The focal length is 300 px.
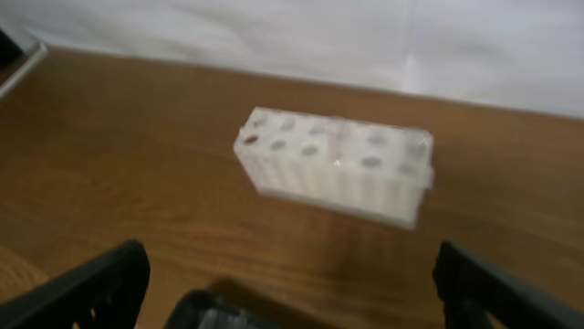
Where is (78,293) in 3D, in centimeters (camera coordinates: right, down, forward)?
(-5.0, 3.0, 7.0)

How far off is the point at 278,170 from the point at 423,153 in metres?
0.136

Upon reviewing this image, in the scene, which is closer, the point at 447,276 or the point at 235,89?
the point at 447,276

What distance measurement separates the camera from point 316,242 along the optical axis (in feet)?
1.053

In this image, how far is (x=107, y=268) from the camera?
0.082 m

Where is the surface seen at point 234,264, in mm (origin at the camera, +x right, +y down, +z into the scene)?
(-60, 106, 325)

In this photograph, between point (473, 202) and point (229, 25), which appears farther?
point (229, 25)

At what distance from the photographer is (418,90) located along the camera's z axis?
39.6 cm

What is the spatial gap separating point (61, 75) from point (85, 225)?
430 mm

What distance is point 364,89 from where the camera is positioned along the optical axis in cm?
43.0

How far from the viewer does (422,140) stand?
26.2 centimetres

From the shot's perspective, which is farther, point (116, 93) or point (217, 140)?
point (116, 93)

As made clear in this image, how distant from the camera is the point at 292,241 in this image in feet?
1.073

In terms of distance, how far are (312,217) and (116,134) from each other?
0.364 meters

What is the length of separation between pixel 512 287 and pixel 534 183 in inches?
12.39

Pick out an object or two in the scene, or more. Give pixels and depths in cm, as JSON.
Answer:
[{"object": "rack", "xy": [333, 164], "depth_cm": 26.7}]

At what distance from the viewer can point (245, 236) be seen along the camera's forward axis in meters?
0.341

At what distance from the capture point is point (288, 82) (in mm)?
473
